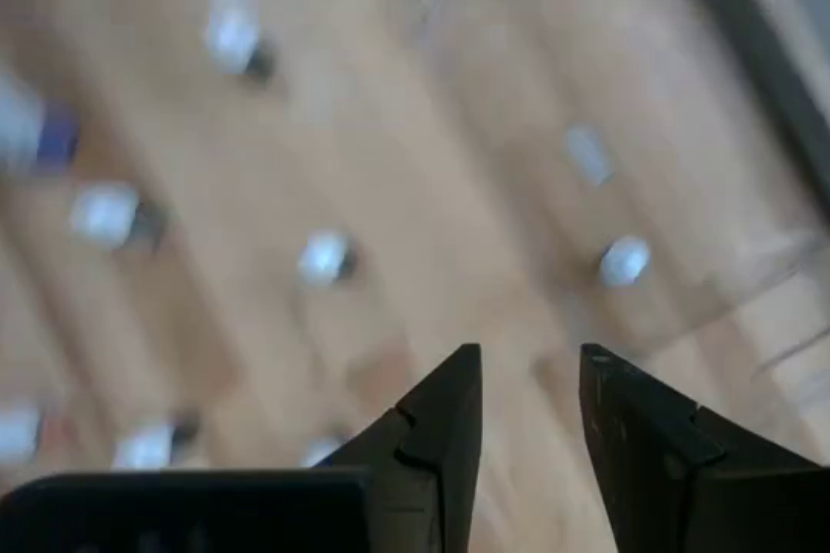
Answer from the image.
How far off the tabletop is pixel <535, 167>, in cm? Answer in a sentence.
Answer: Relative to the tabletop, the height of pixel <535, 167> is 0.0cm.
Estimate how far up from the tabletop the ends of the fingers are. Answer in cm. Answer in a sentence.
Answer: The fingertips are 15.8cm off the tabletop.
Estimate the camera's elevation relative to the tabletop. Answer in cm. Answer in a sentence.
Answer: The lens's height over the tabletop is 26.8cm.
